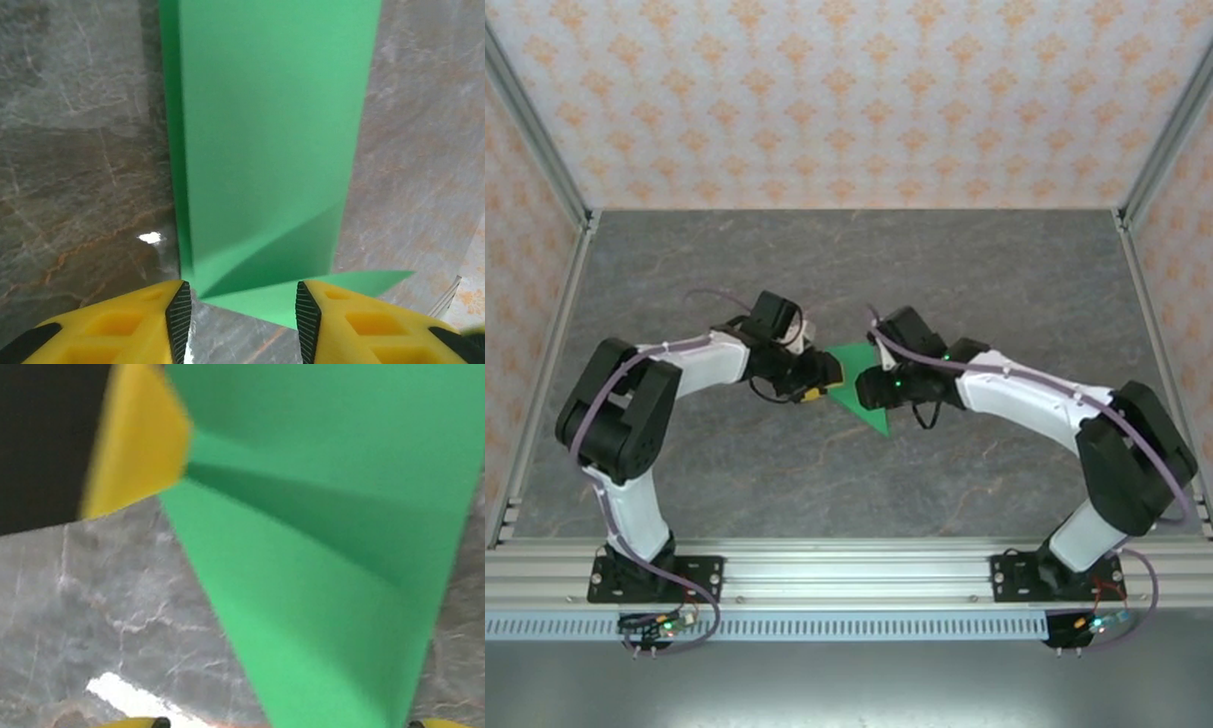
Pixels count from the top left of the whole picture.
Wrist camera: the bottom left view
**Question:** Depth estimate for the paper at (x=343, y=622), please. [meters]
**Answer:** About 0.16 m from the camera.

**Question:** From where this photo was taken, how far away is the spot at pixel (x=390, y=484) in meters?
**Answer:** Approximately 0.16 m.

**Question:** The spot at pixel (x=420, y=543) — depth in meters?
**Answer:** Somewhere near 0.15 m.

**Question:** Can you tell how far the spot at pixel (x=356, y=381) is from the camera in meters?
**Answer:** 0.16 m, roughly.

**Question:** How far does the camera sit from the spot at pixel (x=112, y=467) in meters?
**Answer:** About 0.11 m from the camera.

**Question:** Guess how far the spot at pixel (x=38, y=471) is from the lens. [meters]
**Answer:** 0.10 m from the camera.

